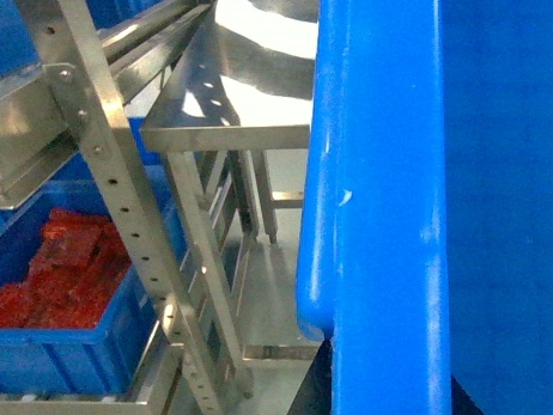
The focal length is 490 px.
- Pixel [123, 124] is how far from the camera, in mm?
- Approximately 669 millimeters
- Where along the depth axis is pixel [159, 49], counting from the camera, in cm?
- Approximately 85.5 centimeters
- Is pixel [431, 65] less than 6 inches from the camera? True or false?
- True
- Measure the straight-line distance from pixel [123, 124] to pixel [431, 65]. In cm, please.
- Approximately 64.3 centimeters
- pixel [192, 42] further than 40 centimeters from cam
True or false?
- True
